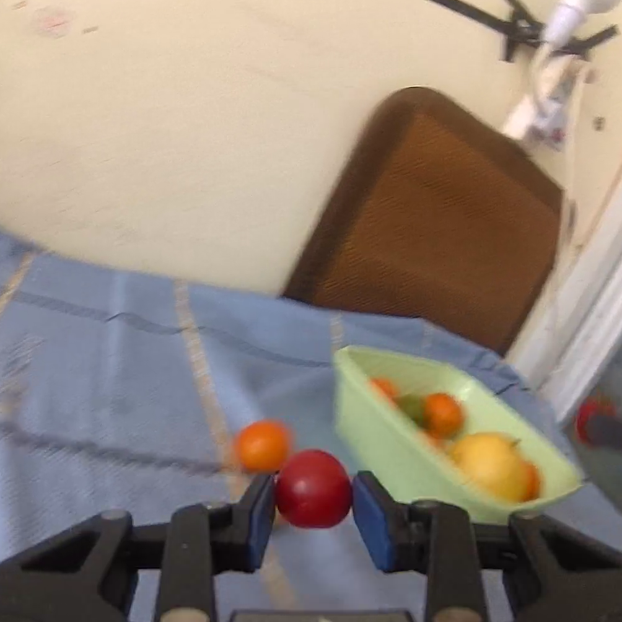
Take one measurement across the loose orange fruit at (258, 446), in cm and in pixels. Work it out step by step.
Actual size ≈ 3.3 cm
Edges: (233, 446), (292, 446)
Apparent size = 292 − 233 = 59 px
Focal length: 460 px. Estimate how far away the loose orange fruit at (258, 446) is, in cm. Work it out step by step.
Depth = focal length × actual size / apparent size = 460 × 3.3 / 59 = 25.7 cm
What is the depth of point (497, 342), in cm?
67.9
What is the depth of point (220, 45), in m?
0.339
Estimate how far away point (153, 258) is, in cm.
44.1
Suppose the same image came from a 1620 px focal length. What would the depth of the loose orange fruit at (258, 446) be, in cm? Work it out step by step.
Depth = focal length × actual size / apparent size = 1620 × 3.3 / 59 = 90.6 cm
